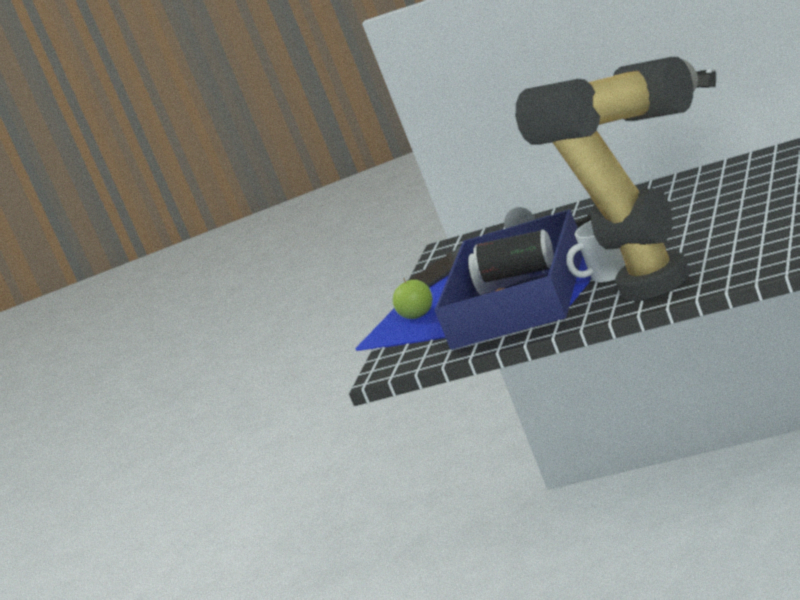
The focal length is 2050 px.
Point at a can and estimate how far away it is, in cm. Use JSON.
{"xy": [513, 256], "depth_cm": 337.5}
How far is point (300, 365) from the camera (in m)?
5.518
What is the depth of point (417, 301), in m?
3.497
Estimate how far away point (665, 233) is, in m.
3.211
